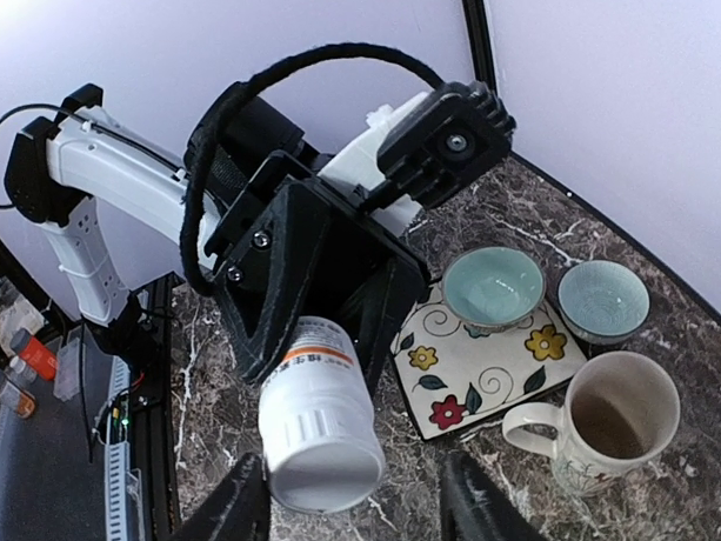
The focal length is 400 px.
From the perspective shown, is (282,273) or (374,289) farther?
(374,289)

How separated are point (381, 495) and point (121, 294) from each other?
16.13 inches

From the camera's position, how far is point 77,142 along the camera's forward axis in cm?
25.9

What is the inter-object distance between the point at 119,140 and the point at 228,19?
1.247ft

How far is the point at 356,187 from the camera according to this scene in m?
0.189

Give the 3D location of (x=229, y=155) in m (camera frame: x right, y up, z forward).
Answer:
(-0.082, 0.072, 0.238)

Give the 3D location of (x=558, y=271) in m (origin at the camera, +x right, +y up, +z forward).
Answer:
(0.273, -0.001, 0.512)

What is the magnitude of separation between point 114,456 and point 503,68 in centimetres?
92.6

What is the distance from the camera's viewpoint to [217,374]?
0.541m

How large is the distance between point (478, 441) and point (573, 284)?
21.2 centimetres

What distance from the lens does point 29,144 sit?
242mm

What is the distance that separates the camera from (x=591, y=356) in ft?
1.332

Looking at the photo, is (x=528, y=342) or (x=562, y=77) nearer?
(x=528, y=342)

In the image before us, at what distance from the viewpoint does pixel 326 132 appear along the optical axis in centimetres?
69.9

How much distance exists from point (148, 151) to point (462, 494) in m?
0.319

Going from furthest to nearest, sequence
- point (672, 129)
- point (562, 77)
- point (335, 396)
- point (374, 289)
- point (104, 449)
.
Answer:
1. point (562, 77)
2. point (104, 449)
3. point (672, 129)
4. point (374, 289)
5. point (335, 396)

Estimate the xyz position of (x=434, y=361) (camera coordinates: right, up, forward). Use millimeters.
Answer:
(87, -107, 460)

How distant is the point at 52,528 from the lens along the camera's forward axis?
15.29 inches

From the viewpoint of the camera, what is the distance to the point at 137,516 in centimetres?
39.4

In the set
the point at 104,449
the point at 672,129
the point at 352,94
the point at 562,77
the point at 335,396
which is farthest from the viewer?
the point at 352,94

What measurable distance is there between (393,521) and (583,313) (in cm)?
30.9

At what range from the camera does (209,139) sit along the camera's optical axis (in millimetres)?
128

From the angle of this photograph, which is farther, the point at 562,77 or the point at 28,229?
the point at 28,229
